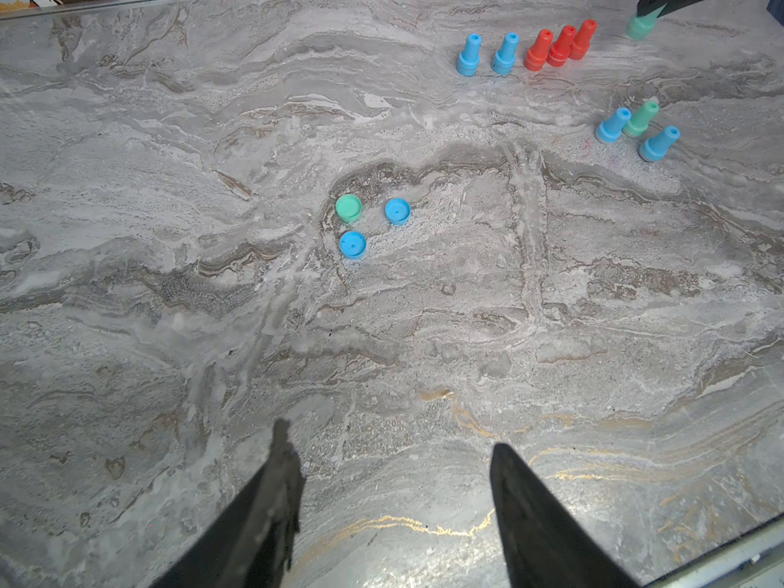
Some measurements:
sideways alignment to the round green cap at 350,207 ... left by 4.7 centimetres
camera depth of the round green cap at 350,207 ... 33.8 centimetres
